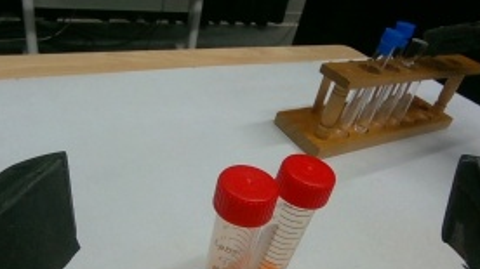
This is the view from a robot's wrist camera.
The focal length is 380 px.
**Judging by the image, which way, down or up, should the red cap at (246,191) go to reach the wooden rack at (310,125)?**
up

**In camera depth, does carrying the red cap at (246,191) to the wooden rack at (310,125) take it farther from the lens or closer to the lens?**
farther

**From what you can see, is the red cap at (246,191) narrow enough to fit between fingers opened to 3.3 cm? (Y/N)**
Y

